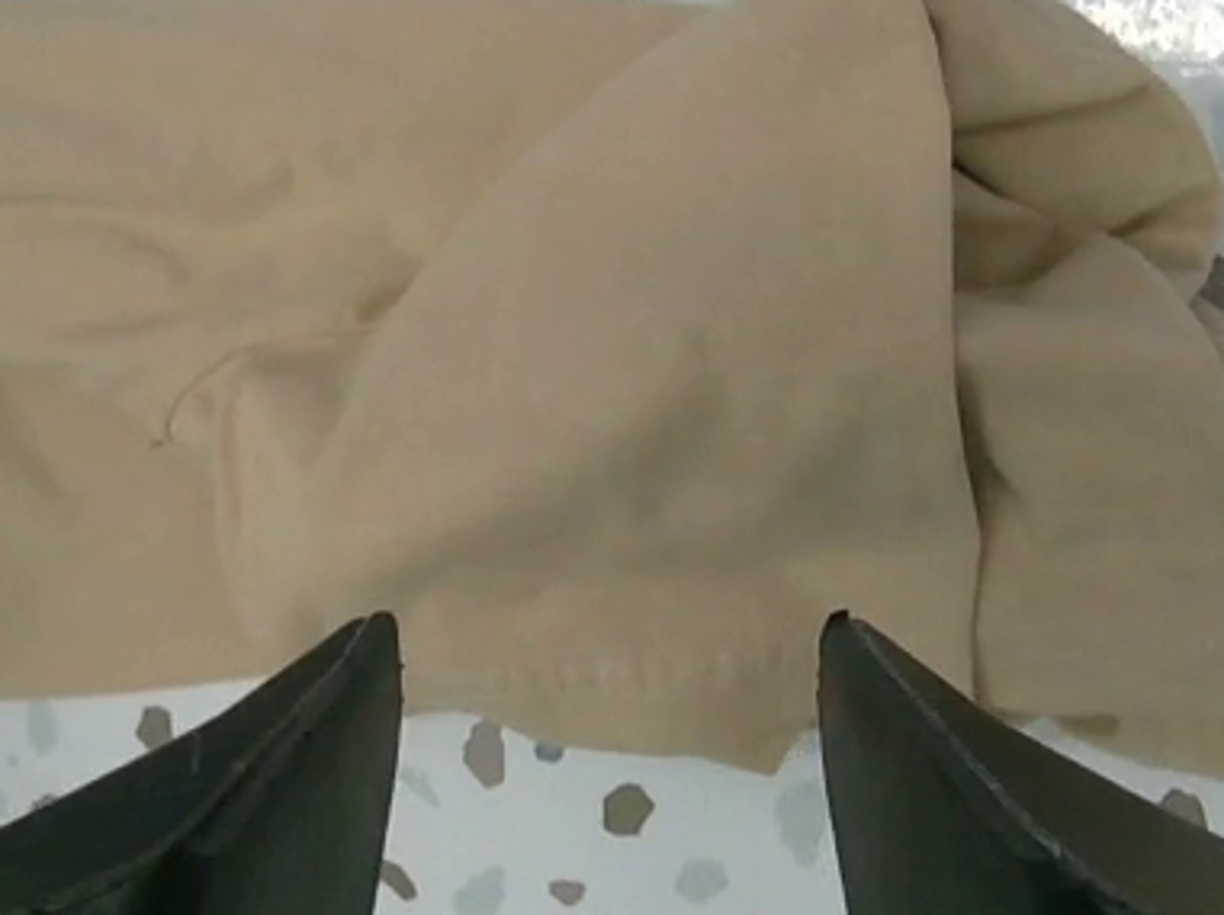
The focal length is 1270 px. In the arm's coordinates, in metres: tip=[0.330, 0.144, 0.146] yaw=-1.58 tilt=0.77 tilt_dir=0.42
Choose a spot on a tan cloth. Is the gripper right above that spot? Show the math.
Tan cloth: at (46, 345)
Going straight down, the gripper lands at: (786, 506)
Error right in the image ≈ -0.199 m
Error up in the image ≈ 0.021 m
Image right, in the arm's axes = (cos(yaw), sin(yaw)) = (cos(-1.58), sin(-1.58)) = (-0.009, -1.000)
Image up, in the arm's axes = (-sin(yaw), cos(yaw)) = (1.000, -0.009)
Move = error right * image right + error up * image up = -0.199 * (-0.009, -1.000) + 0.021 * (1.000, -0.009) = (0.023, 0.199) m
Goal = tip + move = (0.330, 0.144) + (0.023, 0.199) = (0.353, 0.343) m
Length of the move = sqrt(0.023^2 + 0.199^2) = 0.200 m
Lined up (within 0.02 m)? 0.200 >= 0.02, so no
